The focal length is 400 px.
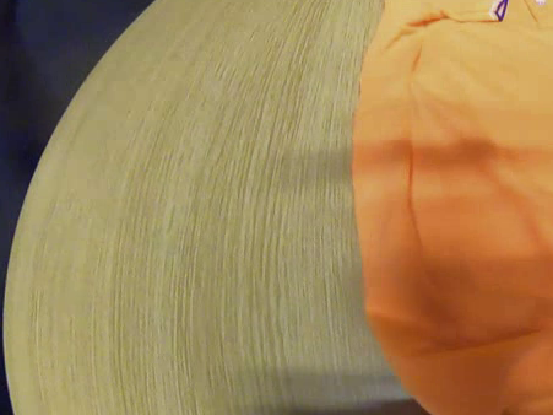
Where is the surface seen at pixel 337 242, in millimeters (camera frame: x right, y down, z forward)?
(30, 20, 193)

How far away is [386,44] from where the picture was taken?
261 mm

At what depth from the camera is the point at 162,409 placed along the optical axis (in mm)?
187

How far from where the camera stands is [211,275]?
8.34 inches

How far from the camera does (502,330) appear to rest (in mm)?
136

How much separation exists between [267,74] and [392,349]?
0.23 m

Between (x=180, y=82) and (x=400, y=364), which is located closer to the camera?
(x=400, y=364)

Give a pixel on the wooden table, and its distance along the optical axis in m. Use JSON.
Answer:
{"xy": [185, 236], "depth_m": 0.232}

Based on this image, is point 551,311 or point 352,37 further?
point 352,37

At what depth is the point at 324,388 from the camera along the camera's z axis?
16.1 cm

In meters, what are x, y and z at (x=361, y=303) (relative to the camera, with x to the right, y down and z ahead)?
(0.037, 0.050, 0.173)

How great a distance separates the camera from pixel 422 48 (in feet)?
0.81

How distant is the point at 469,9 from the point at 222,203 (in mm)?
253

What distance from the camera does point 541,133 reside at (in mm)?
181

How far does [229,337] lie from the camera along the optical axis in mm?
190

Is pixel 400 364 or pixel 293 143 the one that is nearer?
pixel 400 364

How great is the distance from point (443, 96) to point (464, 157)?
5.6cm

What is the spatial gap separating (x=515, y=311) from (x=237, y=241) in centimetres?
14.7
